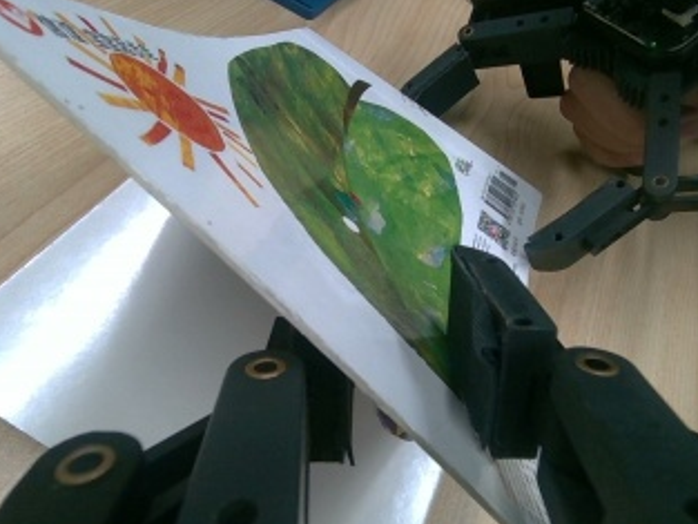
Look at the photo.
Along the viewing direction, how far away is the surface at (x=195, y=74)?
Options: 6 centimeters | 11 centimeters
11 centimeters
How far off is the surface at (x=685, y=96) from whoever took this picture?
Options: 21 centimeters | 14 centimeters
21 centimeters
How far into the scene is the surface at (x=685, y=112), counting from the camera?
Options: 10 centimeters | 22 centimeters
22 centimeters
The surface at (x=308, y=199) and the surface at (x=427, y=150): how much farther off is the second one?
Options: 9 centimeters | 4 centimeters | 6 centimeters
9 centimeters
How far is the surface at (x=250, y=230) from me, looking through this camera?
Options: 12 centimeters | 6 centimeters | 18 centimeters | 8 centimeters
8 centimeters
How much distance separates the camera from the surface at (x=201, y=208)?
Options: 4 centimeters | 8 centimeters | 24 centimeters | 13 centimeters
8 centimeters
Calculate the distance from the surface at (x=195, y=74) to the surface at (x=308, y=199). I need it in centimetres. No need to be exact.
4 centimeters
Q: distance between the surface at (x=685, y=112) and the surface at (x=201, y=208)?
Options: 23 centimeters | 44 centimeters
23 centimeters
